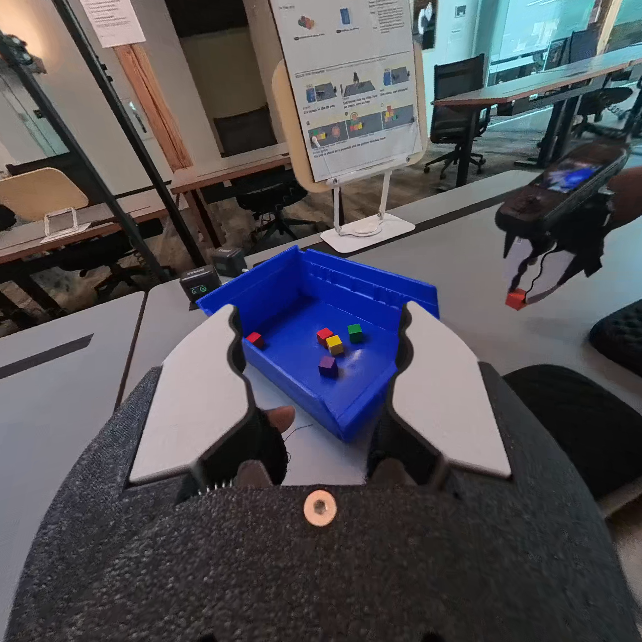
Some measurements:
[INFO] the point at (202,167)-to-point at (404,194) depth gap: 41.1 inches.
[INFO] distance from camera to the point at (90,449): 2.5 inches.
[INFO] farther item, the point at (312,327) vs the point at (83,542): The point at (312,327).
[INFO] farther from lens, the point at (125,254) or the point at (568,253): The point at (125,254).
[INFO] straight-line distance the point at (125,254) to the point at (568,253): 97.5 inches.
